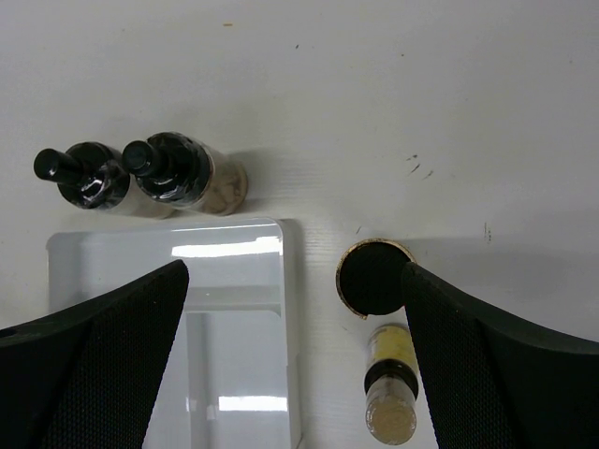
Q: Which is farther from the spot the photo was taken from, pixel (37,336) or pixel (481,85)?
A: pixel (481,85)
Q: Is pixel (90,429) nearer to the camera than pixel (522,259), or the other way round?
A: pixel (90,429)
Q: How far is pixel (138,400) from where the picture was taken? [cm] Number only.
A: 10.6
Q: What's the range from the camera to pixel (312,17)? [cm] Number only.
A: 38.5
Q: what depth is pixel (243,435) at
[cm] Number only.
A: 37.2
Q: How far apart are pixel (37,336) and pixel (522,259) in real space, point to point? [cm] Number only.
A: 35.6
Q: how far apart pixel (312,17) and pixel (481,85)
[cm] Number only.
A: 18.6
